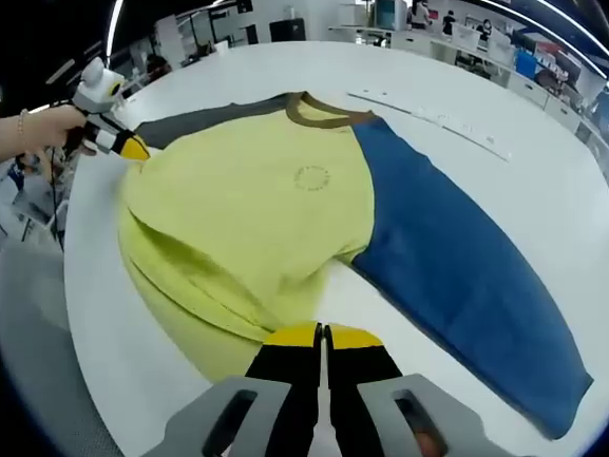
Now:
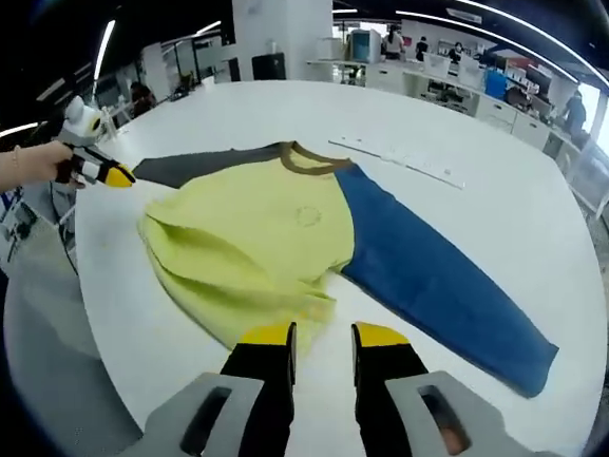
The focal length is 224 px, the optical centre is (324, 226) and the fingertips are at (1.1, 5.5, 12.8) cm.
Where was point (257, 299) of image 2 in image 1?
[238, 285]
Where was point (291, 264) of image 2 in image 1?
[287, 242]
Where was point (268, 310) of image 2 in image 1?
[251, 302]
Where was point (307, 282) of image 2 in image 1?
[298, 276]
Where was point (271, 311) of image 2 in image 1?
[254, 304]
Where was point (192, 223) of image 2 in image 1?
[173, 187]
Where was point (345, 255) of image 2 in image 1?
[361, 239]
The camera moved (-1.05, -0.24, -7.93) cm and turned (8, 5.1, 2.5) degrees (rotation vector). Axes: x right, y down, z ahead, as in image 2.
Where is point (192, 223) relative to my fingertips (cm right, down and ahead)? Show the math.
Match in image 1: (173, 187)
Lens distortion: too large to triangulate
Depth ~ 26.7 cm
Right of the camera ~ -17.8 cm
Down from the camera ~ -0.4 cm
From the fingertips = (right, down, depth) - fingertips = (-17.8, -0.4, 26.7) - (1.1, 5.5, 12.8) = (-18.9, -5.9, 13.9) cm
Between the fingers? no
